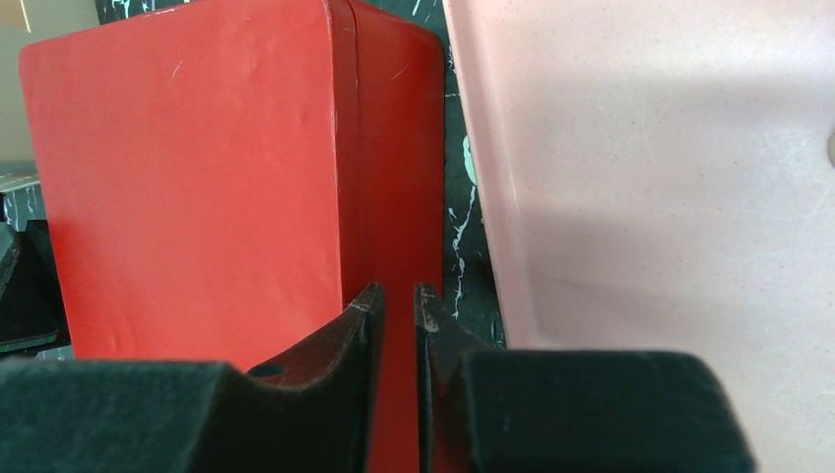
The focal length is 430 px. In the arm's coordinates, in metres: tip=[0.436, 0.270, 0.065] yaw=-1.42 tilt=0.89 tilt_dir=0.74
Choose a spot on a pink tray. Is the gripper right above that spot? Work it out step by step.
Pink tray: pixel (651, 105)
Spot straight below the gripper: (439, 273)
Error right in the picture ≈ 0.071 m
Error up in the picture ≈ 0.062 m
Picture right, in the arm's axes = (cos(yaw), sin(yaw)) = (cos(-1.42), sin(-1.42)) = (0.150, -0.989)
Picture up, in the arm's axes = (-sin(yaw), cos(yaw)) = (0.989, 0.150)
Move = error right · picture right + error up · picture up = 0.071 · (0.150, -0.989) + 0.062 · (0.989, 0.150) = (0.072, -0.061) m
New position = tip + move = (0.436, 0.270) + (0.072, -0.061) = (0.508, 0.209) m
Length of the move = √(0.072² + (-0.061)²) = 0.094 m
Lined up (within 0.02 m)? 0.094 ≥ 0.02, so no
